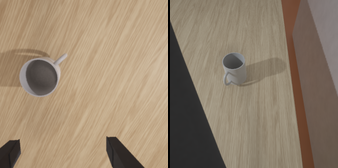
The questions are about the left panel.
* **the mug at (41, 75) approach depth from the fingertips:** 35cm
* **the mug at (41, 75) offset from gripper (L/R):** Left by 8cm
